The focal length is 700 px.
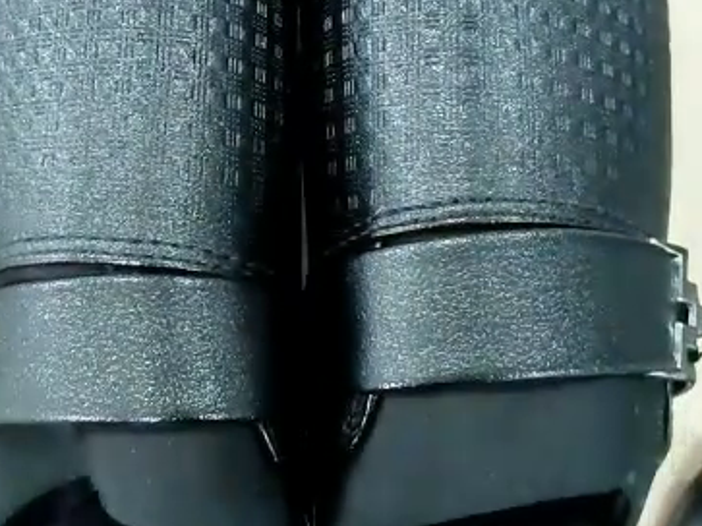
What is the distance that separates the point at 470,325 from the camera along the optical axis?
0.095 meters

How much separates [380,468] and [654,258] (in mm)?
53

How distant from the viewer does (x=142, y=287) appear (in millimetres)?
91

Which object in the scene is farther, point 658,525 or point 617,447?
point 658,525

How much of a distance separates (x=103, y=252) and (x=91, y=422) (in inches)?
0.92

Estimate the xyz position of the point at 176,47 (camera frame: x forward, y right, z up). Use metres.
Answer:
(0.093, -0.024, 0.030)

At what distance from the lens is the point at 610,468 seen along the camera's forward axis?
10.0cm

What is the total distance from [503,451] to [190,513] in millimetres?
45

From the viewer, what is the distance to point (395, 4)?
97 mm

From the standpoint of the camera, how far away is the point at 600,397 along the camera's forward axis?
99 millimetres

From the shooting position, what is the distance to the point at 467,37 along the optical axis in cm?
9.5

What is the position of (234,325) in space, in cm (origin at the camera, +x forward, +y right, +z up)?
(9.7, -1.6, -0.9)

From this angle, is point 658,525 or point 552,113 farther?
point 658,525

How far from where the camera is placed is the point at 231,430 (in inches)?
3.82

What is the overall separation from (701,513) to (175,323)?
301 mm

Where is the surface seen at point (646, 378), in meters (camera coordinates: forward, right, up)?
(0.104, 0.047, -0.019)

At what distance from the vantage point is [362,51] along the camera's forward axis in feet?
0.330

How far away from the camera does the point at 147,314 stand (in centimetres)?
9.1

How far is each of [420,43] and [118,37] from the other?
0.043 m

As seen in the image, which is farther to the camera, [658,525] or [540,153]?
[658,525]

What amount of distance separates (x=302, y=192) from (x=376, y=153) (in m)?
0.017
